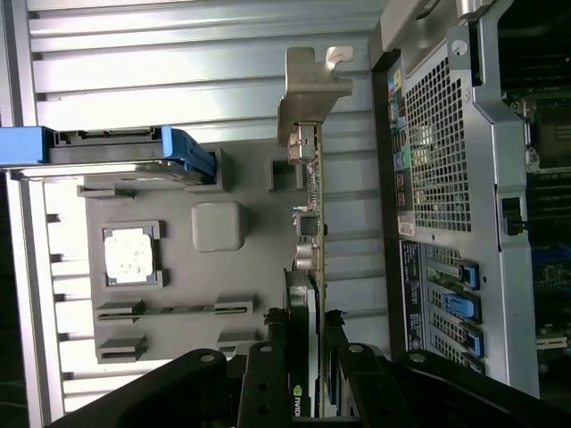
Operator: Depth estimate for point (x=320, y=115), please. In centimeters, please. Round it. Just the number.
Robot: 14
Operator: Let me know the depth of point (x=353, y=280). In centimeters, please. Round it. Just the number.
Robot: 35
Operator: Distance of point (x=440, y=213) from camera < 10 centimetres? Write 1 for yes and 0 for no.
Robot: 0
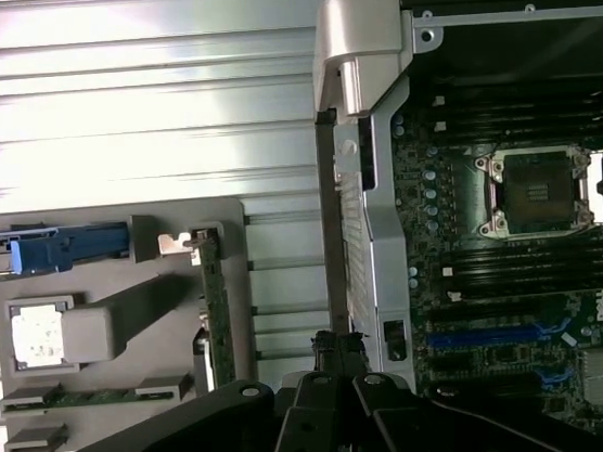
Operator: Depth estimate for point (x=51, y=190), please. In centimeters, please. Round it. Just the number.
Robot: 38
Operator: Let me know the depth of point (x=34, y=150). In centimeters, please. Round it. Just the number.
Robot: 37
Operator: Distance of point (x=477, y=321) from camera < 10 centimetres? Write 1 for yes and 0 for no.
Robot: 0
